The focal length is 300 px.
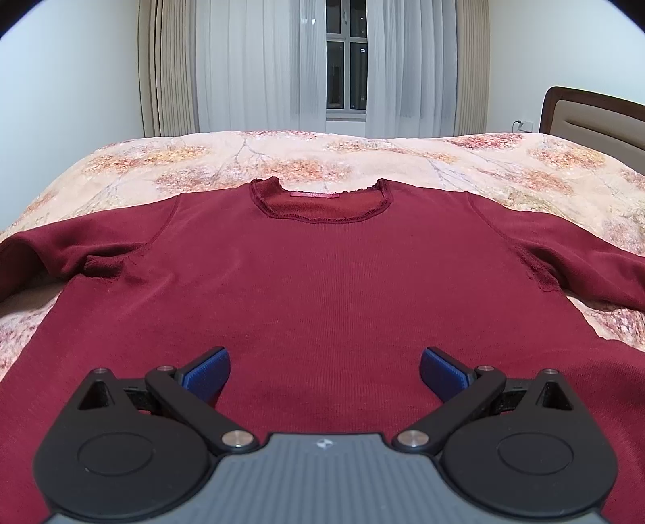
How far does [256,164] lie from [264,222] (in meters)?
0.257

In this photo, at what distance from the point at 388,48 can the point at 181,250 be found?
9.226 feet

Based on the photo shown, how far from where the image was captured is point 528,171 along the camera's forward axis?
1.751 ft

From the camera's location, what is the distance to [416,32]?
76.65 inches

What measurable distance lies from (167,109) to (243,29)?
984mm

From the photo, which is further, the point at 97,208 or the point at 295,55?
the point at 295,55

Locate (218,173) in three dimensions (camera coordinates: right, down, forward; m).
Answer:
(-0.179, -0.177, 0.453)

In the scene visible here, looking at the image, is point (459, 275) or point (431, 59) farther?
point (431, 59)

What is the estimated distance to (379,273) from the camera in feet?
0.706

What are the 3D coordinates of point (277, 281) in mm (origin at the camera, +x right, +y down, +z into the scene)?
(-34, 2, 205)

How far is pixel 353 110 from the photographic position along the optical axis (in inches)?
114.08

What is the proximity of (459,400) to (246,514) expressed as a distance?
0.064 metres

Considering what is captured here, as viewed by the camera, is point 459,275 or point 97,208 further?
point 97,208

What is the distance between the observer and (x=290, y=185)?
40.4 cm

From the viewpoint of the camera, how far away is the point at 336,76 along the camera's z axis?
9.160ft

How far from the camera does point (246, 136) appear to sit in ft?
2.101

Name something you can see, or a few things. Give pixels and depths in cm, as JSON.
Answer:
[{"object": "red shirt", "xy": [323, 282], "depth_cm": 20.3}, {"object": "quilt", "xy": [363, 157], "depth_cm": 51.1}]

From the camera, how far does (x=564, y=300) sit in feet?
0.636
